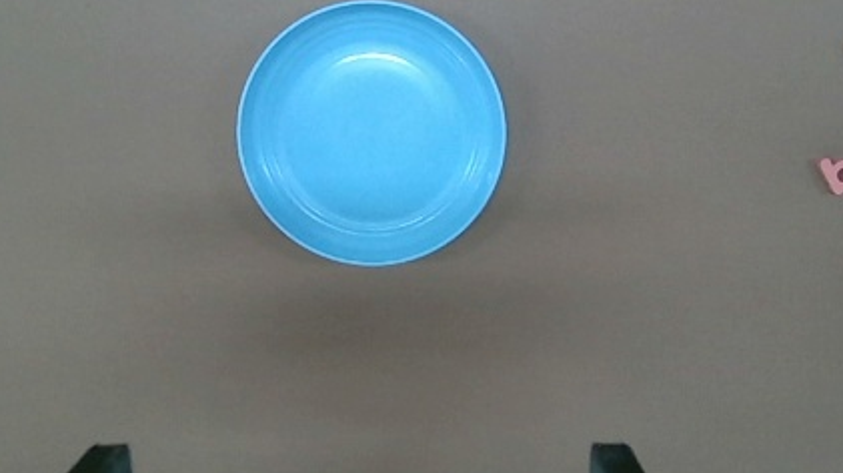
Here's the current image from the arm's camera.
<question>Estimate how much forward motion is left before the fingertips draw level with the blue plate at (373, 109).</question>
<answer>43.0 centimeters.</answer>
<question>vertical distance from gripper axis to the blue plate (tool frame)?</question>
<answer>Up by 6.8 centimeters.</answer>
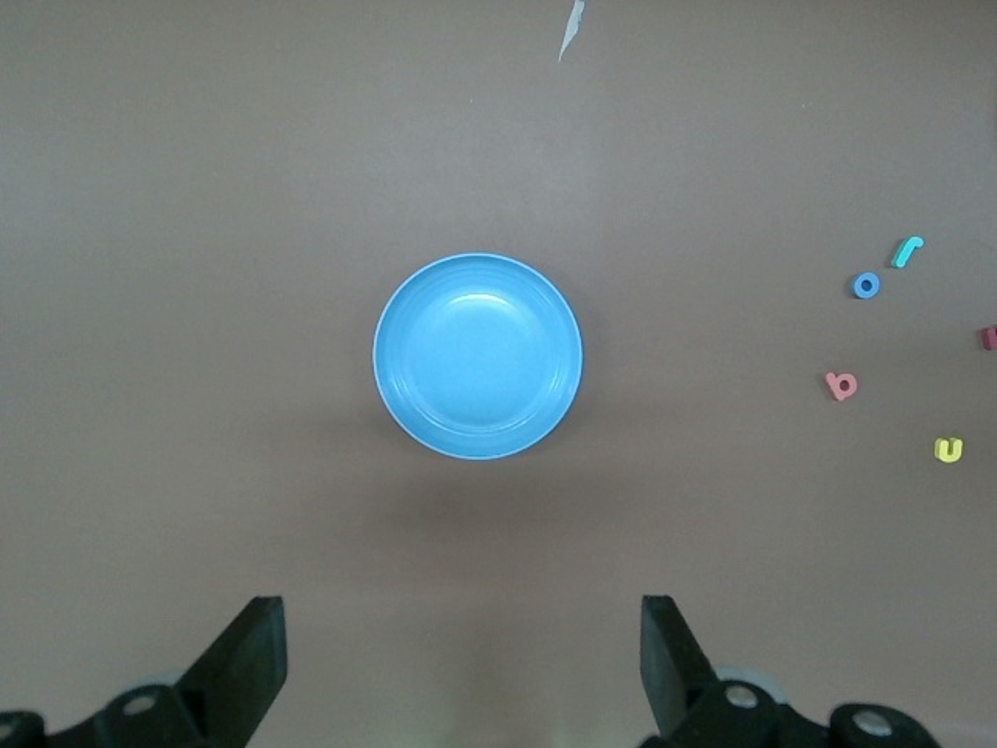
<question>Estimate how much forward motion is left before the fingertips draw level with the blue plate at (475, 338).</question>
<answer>43.0 centimeters.</answer>
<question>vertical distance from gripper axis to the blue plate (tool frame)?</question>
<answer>Up by 6.5 centimeters.</answer>
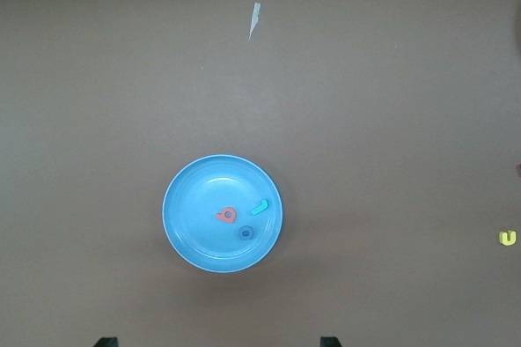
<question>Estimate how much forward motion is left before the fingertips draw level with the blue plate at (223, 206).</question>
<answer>41.8 centimeters.</answer>
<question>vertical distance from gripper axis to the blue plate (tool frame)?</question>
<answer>Up by 4.0 centimeters.</answer>
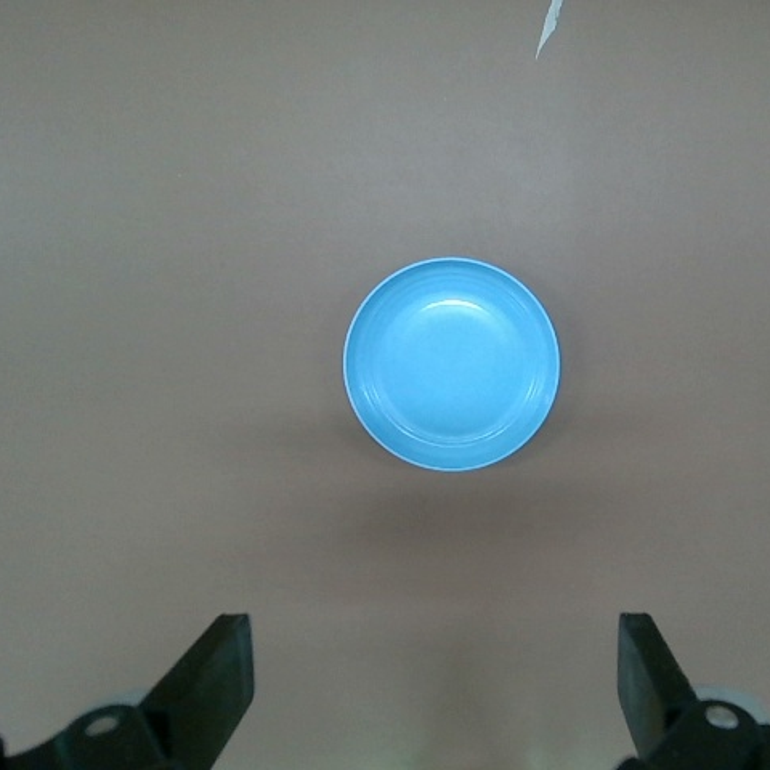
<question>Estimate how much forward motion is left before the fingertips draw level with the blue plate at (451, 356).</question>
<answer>42.8 centimeters.</answer>
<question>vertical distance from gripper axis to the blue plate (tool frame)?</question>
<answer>Up by 5.8 centimeters.</answer>
